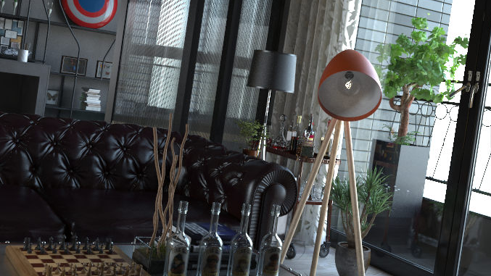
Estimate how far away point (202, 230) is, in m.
2.618
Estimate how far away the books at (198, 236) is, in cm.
263.4
